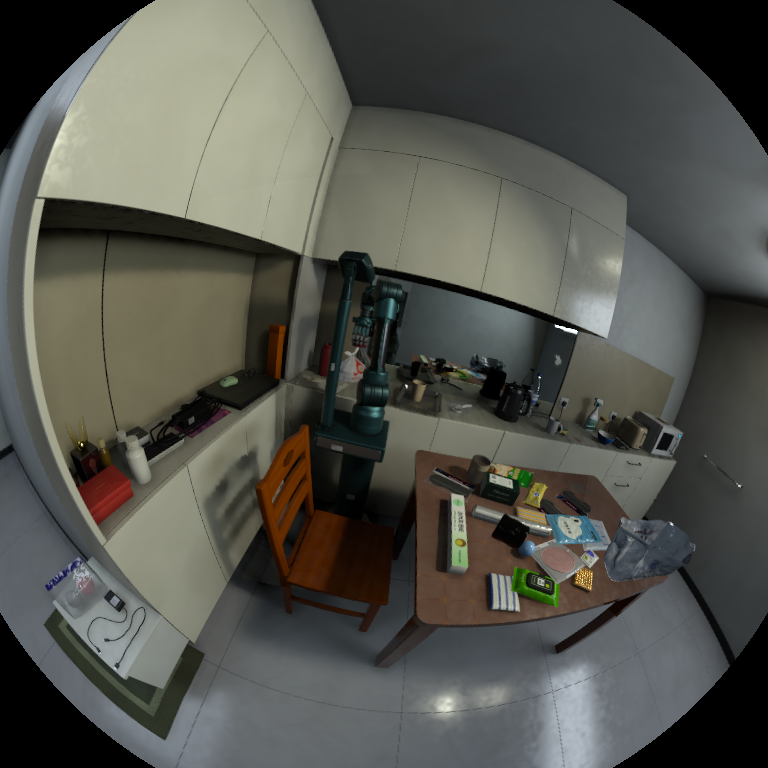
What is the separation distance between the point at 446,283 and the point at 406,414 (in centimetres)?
73.8

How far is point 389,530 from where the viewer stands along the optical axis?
112.2 centimetres

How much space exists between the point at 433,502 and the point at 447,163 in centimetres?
162.5

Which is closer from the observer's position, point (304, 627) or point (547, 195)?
point (304, 627)

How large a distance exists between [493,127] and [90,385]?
7.077ft

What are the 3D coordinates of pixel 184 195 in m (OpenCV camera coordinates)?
(-0.466, -0.440, 0.395)

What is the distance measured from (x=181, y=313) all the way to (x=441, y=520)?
1.26m

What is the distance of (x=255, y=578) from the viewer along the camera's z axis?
1.05 meters

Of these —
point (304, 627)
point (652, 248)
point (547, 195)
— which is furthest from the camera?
point (652, 248)

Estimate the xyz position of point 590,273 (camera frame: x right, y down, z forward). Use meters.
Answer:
(1.217, -0.651, 1.166)

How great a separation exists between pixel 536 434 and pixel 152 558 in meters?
1.91

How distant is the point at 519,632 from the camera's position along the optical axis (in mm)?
908

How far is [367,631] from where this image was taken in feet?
3.02

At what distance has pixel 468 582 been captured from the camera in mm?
580

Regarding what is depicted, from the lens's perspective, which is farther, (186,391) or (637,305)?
(637,305)

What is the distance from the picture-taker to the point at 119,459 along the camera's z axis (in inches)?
21.39

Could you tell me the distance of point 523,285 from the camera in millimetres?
1250

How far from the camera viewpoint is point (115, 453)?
0.55 m

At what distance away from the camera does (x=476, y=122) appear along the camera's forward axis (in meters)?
0.94

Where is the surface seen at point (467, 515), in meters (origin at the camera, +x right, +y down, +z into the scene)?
(0.298, 0.469, 0.852)

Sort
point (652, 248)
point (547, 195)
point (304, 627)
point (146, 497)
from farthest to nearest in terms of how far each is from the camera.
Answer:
point (652, 248)
point (547, 195)
point (304, 627)
point (146, 497)

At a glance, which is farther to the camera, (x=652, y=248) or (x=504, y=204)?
(x=652, y=248)

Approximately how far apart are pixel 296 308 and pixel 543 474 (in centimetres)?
156.3
